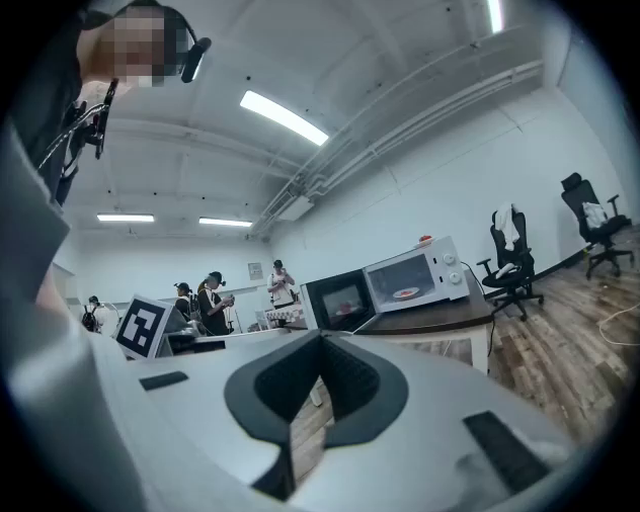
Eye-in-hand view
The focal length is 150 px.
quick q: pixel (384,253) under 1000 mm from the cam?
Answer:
no
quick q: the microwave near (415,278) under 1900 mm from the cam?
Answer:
yes
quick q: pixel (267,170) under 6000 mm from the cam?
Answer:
yes
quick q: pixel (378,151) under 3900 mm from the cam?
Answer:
yes
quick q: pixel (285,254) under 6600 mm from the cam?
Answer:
yes
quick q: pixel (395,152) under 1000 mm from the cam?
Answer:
no
